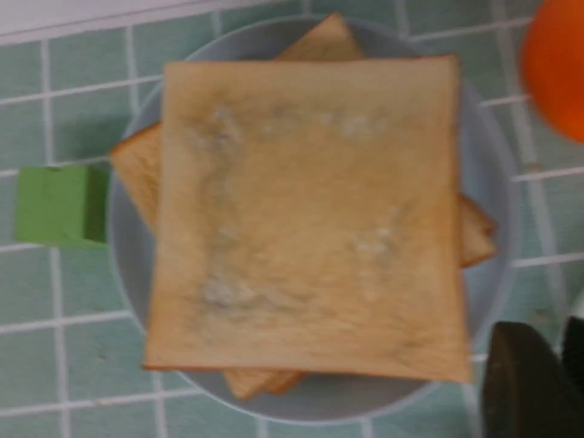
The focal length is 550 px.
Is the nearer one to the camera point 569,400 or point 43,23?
point 569,400

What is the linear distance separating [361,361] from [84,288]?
162 millimetres

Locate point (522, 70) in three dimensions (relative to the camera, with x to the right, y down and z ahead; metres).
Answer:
(0.112, -0.072, 0.262)

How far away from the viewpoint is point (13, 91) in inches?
13.04

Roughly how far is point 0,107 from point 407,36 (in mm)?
234

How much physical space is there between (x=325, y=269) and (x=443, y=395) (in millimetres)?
90

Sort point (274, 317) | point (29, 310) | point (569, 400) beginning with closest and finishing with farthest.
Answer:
point (569, 400) → point (274, 317) → point (29, 310)

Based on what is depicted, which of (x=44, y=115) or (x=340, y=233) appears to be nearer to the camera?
(x=340, y=233)

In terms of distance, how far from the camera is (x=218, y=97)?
22.9cm

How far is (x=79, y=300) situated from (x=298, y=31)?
177mm

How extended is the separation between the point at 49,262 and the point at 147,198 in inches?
3.85

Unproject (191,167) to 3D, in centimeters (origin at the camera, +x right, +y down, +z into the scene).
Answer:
(-4.1, -2.1, 22.7)

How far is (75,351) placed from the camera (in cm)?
28.4

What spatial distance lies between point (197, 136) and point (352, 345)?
10.5 centimetres

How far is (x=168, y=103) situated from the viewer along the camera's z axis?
0.232m

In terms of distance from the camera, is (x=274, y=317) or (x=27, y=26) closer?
(x=274, y=317)

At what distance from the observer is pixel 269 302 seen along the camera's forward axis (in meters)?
0.211

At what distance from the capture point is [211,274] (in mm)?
217

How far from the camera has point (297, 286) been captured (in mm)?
211

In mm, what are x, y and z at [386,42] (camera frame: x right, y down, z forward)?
(47, -88, 273)

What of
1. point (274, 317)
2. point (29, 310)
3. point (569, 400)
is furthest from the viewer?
point (29, 310)

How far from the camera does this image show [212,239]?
0.722 feet

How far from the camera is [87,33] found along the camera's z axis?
1.070 feet
